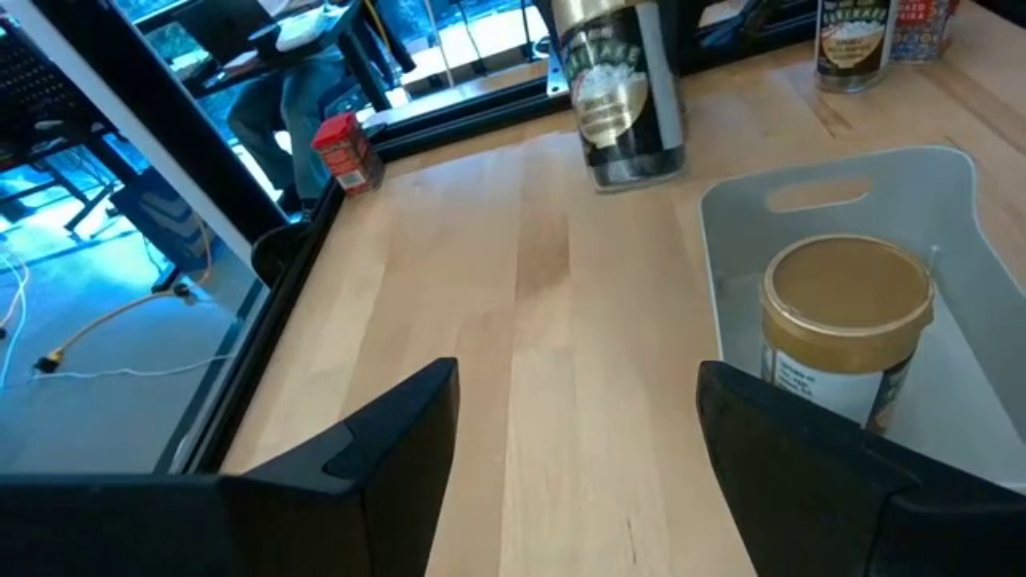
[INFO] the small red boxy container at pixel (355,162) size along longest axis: 97 mm
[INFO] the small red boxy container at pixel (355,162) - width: 57 mm
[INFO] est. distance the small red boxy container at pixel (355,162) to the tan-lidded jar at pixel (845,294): 550 mm
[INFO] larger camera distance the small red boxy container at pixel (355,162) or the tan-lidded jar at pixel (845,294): the small red boxy container
